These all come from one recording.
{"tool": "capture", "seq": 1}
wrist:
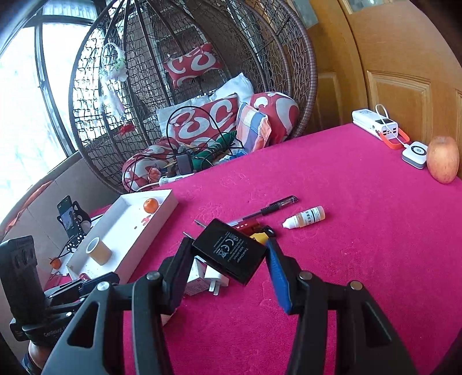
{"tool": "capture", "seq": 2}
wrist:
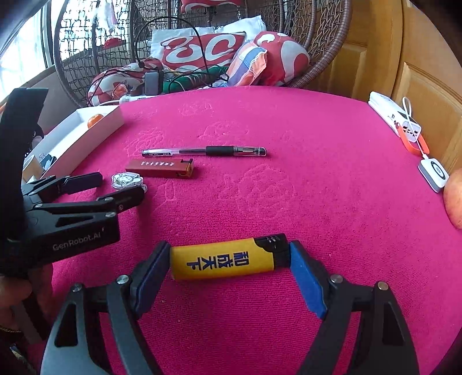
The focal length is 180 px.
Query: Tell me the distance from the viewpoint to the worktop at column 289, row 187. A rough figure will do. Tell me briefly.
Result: It's roughly 15 cm from the lens.
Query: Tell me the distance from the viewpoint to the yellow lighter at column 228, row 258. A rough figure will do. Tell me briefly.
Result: 11 cm, roughly.
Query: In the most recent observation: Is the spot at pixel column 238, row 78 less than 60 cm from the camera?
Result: yes
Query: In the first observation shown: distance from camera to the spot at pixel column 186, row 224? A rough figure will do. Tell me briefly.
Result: Its depth is about 34 cm.
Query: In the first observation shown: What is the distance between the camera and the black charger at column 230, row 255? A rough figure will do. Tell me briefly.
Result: The depth is 11 cm.
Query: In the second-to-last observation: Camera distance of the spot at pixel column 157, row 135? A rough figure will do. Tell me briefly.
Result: Its depth is about 93 cm.
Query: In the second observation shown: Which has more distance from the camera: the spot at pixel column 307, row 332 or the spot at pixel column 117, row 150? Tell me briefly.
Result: The spot at pixel column 117, row 150 is the farther one.
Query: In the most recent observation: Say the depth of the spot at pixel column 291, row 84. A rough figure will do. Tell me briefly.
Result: 33 cm, roughly.
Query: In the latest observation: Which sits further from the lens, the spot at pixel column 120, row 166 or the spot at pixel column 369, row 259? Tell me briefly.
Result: Farther: the spot at pixel column 120, row 166
